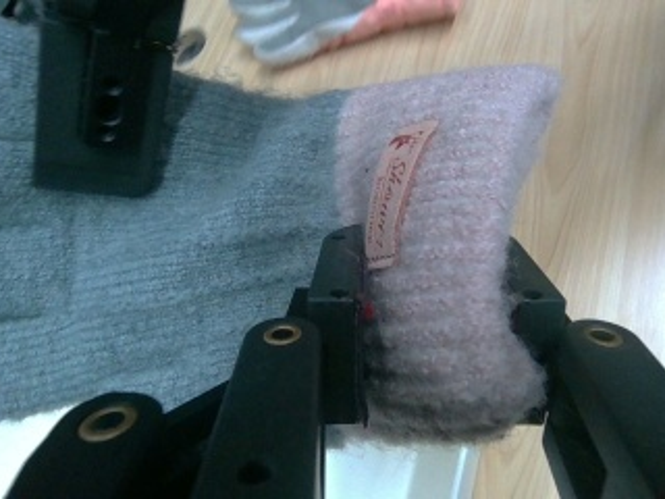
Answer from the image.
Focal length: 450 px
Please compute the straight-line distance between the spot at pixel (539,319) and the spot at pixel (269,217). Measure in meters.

0.072 m

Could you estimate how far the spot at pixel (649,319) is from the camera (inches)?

9.6 in

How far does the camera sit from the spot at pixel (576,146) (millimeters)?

298 mm

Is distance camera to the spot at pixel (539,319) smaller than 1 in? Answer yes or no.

no

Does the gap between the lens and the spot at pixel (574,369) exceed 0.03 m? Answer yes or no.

yes

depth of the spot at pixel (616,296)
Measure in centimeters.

25.5 cm

